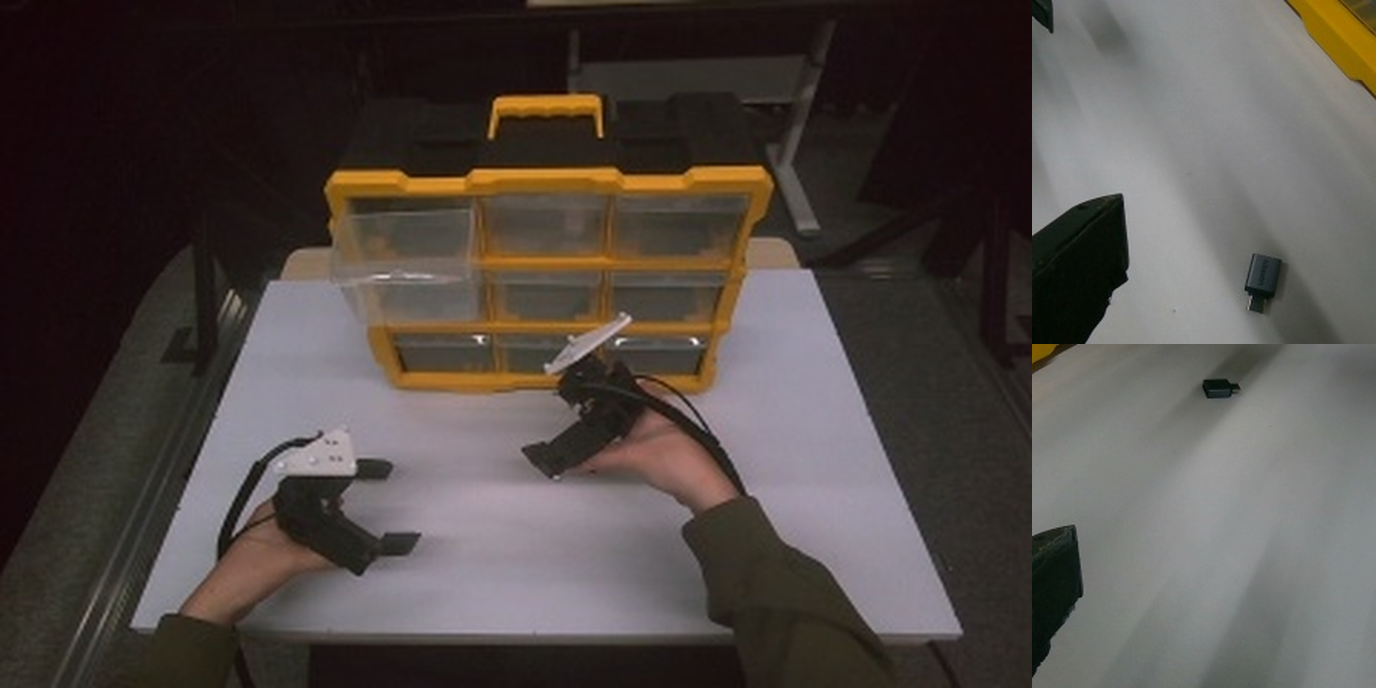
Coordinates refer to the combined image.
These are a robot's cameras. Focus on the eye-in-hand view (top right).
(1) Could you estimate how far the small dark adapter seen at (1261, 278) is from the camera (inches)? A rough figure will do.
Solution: Approximately 6 in.
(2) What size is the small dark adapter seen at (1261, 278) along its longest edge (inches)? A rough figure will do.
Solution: I'd guess 1 in.
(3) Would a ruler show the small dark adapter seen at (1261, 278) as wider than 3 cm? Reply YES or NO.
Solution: NO.
